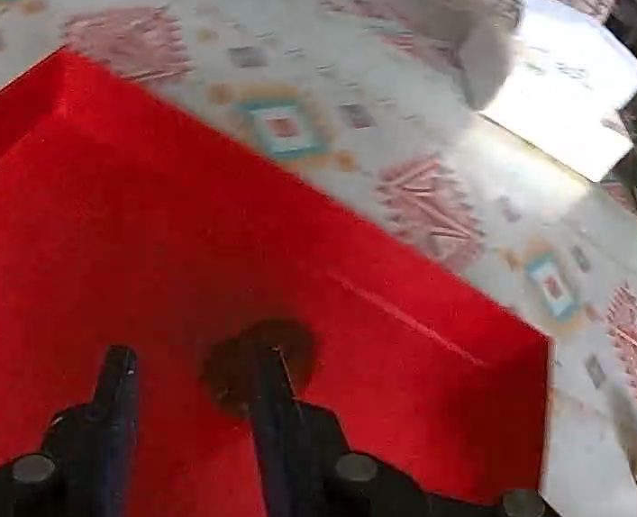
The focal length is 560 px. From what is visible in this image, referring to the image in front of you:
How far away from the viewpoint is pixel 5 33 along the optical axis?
0.22m

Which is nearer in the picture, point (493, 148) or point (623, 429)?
point (623, 429)

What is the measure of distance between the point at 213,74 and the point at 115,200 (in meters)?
0.11

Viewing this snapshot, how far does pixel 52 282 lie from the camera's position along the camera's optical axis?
6.48 inches

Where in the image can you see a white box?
(558, 78)

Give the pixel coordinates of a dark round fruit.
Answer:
[242, 353]

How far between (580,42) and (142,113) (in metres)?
0.34

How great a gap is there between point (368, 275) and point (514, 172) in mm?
198

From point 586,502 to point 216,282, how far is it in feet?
0.68

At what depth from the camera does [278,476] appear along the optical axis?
8.8 centimetres

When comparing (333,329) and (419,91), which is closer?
(333,329)

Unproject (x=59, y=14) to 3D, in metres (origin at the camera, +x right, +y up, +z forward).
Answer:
(-0.130, 0.127, 0.244)

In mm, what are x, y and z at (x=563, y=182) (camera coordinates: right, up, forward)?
(194, 54, 401)

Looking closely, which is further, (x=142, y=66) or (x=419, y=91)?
(x=419, y=91)

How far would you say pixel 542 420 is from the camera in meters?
0.20

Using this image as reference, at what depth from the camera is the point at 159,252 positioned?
0.19 metres

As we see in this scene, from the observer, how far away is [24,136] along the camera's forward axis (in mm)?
187

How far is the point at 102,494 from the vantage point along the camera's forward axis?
0.07 m

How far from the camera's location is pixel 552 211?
1.195ft
